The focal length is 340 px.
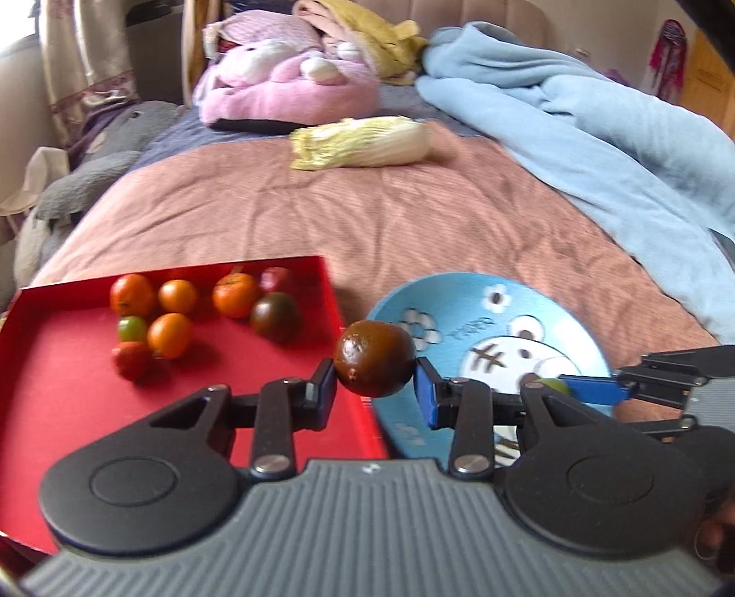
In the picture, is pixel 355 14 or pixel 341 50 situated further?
pixel 355 14

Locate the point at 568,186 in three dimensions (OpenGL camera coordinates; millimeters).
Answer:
(303, 150, -452)

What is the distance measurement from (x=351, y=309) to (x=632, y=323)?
11.75 inches

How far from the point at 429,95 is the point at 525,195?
55.6cm

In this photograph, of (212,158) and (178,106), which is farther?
(178,106)

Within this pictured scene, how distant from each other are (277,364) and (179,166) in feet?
1.282

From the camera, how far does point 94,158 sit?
83.4 cm

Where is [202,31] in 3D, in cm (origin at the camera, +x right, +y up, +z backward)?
(-62.3, 92.1, -87.7)

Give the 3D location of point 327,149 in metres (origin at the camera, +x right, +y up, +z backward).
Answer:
(-0.066, 0.195, -0.470)

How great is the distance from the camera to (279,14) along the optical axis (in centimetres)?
97.8

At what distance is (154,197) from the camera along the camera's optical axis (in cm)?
38.1

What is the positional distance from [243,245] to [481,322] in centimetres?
24.7

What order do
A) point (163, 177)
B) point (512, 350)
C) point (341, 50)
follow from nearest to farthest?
1. point (512, 350)
2. point (163, 177)
3. point (341, 50)

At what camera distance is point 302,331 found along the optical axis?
0.263 meters

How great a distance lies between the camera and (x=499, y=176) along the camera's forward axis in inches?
19.52

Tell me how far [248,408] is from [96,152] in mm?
1301

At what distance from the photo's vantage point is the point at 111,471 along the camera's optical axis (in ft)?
0.153

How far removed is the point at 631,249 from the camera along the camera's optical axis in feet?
1.215

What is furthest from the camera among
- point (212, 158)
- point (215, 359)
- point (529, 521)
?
point (212, 158)

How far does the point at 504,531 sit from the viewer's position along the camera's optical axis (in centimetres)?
4.2

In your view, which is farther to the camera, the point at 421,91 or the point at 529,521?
the point at 421,91

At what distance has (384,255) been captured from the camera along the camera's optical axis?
0.350 m

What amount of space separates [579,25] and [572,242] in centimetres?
247.4
